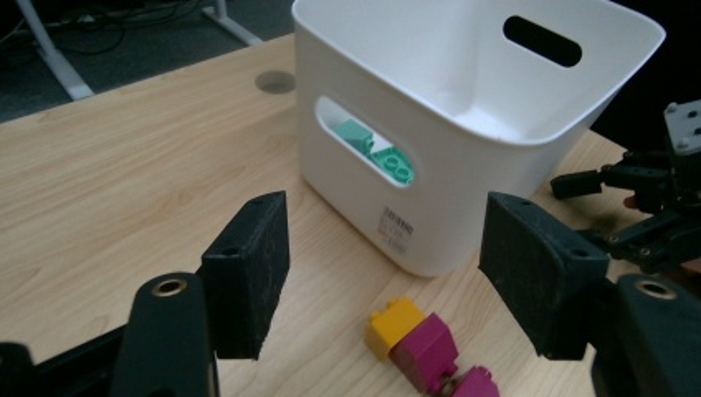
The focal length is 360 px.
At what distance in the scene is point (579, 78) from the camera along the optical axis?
337 millimetres

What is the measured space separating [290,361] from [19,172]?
0.276m

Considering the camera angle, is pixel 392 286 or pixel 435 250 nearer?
pixel 435 250

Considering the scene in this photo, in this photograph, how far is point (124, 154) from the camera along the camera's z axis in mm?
322

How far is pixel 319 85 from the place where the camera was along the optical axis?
0.222 m

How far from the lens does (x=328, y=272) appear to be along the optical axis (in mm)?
273

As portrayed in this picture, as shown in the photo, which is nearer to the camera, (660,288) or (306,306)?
(660,288)

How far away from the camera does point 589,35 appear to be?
0.317 meters

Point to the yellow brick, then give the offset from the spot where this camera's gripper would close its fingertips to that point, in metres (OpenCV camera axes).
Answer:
(395,323), offset (0.018, 0.069, 0.108)

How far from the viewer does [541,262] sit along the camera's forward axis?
0.245 feet

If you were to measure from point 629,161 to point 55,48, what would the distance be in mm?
1865

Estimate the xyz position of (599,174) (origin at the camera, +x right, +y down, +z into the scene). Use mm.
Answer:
(228, -23, 327)

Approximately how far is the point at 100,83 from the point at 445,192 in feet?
5.354

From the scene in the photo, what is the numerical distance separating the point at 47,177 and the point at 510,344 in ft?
1.270

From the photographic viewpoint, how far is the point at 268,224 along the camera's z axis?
85mm

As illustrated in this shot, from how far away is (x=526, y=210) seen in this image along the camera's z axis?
88 mm

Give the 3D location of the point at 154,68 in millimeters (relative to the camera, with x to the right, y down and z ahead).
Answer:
(-820, -545, 1489)

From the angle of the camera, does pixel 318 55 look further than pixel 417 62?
No
